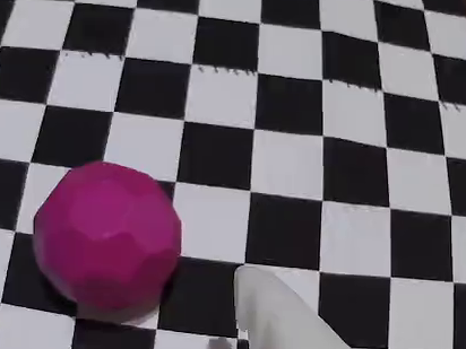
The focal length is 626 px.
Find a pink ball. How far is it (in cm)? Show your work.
Pixel: (110, 236)
Edges: (38, 209), (173, 272)
Size in the image = √((173 - 38)² + (272 - 209)²) = 149 px
Real size ≈ 3.3 cm
Depth = focal length · real size / size in the image = 626 · 3.3 / 149 = 13.9 cm
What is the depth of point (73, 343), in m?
0.146
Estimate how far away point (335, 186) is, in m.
0.167
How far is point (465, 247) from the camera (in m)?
0.160
